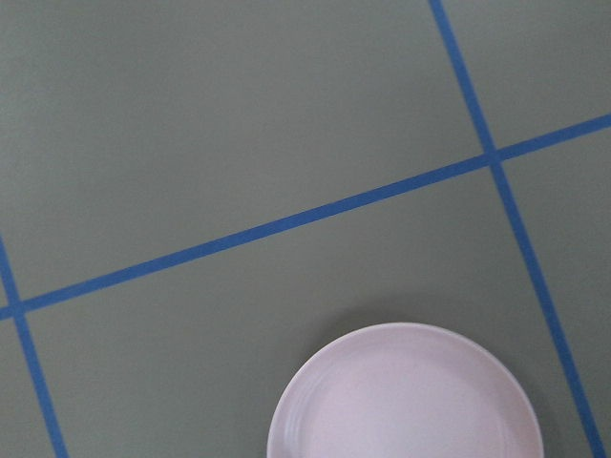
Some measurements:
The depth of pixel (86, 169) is 36.2 centimetres.
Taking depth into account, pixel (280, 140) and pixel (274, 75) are 5.4 centimetres apart.
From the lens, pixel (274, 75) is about 36.0 centimetres away.
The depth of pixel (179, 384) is 35.0 centimetres.
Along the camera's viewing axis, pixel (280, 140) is 35.7 centimetres out.
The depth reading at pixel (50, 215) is 36.1 centimetres.
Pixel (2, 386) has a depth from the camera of 35.5 centimetres.
